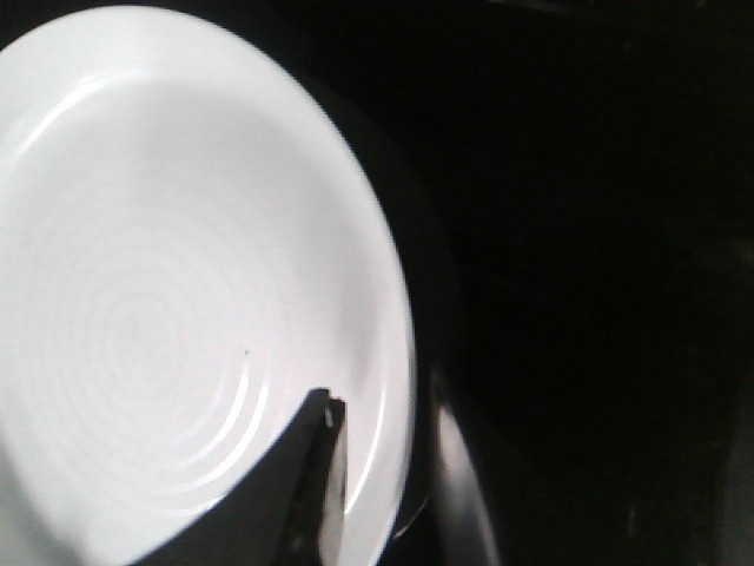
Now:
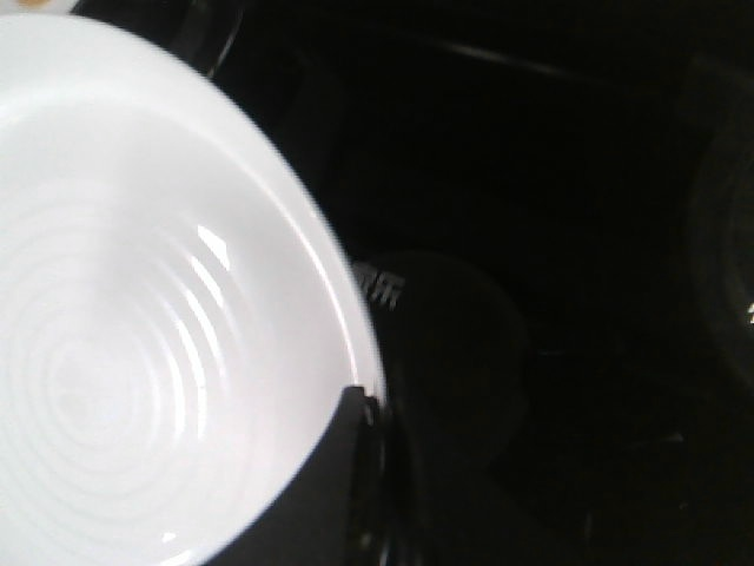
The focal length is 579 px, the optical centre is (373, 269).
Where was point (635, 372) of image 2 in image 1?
out of view
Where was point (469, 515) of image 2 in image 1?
on the gripper
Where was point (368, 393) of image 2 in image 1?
on the gripper
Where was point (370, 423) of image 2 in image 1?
on the gripper
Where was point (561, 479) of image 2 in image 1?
out of view
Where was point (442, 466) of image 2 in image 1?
on the gripper
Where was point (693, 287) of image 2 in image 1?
out of view
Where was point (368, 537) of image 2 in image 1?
on the gripper
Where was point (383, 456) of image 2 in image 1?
on the gripper
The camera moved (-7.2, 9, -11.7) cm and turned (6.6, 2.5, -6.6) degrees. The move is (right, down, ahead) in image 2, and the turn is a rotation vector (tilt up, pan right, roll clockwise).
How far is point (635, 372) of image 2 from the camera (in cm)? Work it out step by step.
Match in image 1: out of view, so can't triangulate
Depth by eye ≈ 24.1 cm
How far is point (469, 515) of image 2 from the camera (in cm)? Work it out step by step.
Match in image 1: it moves with the camera, so can't triangulate
Depth by eye ≈ 7.0 cm
